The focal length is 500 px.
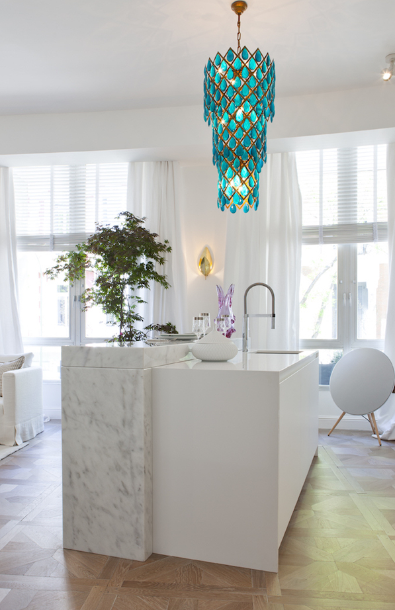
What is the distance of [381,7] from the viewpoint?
10.1ft

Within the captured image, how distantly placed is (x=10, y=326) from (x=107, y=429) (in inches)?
138

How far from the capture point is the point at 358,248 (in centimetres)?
513

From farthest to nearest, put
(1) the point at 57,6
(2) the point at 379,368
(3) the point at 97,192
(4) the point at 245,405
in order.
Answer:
(3) the point at 97,192 → (2) the point at 379,368 → (1) the point at 57,6 → (4) the point at 245,405

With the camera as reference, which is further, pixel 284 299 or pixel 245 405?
pixel 284 299

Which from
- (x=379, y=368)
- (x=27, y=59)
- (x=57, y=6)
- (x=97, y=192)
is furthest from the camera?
(x=97, y=192)

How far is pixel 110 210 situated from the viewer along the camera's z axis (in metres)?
5.49

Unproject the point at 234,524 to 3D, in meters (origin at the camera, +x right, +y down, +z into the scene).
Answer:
(0.16, 0.93, 2.17)

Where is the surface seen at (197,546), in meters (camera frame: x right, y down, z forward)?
(0.00, 1.05, 2.23)

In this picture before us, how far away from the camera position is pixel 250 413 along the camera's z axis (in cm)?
213

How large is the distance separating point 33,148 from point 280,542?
4082 millimetres

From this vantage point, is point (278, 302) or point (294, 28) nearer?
point (294, 28)

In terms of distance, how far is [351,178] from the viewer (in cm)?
506

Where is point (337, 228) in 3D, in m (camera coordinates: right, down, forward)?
(1.41, -0.77, 5.10)

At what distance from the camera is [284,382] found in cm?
225

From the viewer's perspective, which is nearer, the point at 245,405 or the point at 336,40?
the point at 245,405

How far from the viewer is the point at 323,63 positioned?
3777 mm

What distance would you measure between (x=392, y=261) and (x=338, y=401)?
1.40m

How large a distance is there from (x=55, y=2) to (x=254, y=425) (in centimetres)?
272

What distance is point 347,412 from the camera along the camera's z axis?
14.7 ft

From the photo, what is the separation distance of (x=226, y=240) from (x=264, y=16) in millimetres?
2276

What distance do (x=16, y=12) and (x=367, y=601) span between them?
12.0 ft

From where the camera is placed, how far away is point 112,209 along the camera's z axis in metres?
5.49
